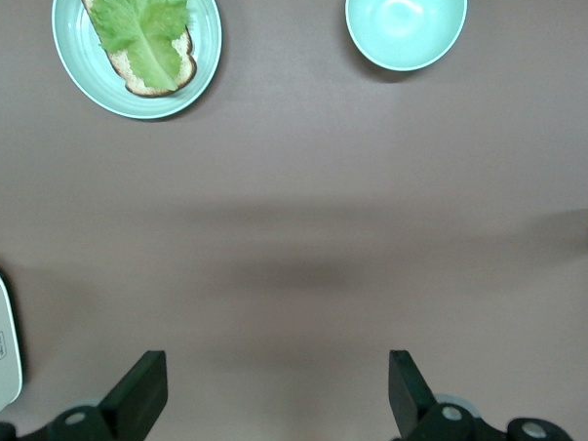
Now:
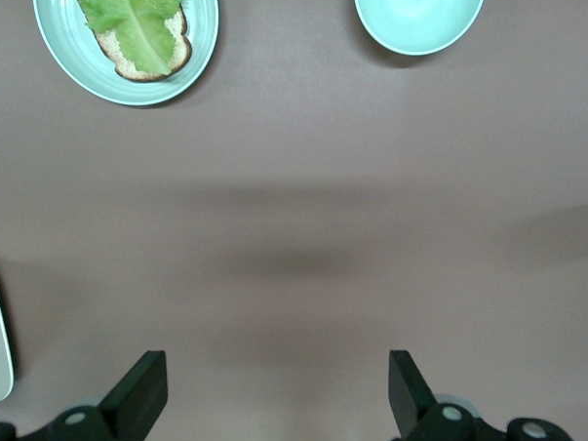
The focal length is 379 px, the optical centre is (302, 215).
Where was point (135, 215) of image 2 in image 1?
[141, 222]
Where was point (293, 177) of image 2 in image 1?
[291, 185]
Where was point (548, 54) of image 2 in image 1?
[528, 69]
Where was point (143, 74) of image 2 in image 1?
[151, 90]
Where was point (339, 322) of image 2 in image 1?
[337, 325]
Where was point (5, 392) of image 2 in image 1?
[13, 395]
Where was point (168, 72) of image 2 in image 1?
[174, 88]
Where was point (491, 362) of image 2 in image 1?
[485, 363]
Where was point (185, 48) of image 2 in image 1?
[191, 66]
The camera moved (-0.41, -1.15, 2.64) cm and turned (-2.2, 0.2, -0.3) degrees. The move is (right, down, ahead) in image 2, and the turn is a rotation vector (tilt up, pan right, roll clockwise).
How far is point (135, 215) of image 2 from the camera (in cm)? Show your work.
Match in image 1: (141, 222)
Lens distortion: small
With the camera's turn undone = (141, 222) rotated by (2.2, -0.2, 0.3) degrees = (139, 207)
Parallax in y = 207 - 215 = -8 px, too small to triangulate
Depth by eye ~ 49.2 cm
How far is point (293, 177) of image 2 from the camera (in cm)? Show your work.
Match in image 1: (291, 185)
Lens distortion: small
With the camera's turn undone = (291, 185) rotated by (2.2, -0.2, 0.3) degrees = (290, 170)
Parallax in y = 170 - 177 = -7 px, too small to triangulate
Depth by eye ~ 48.1 cm
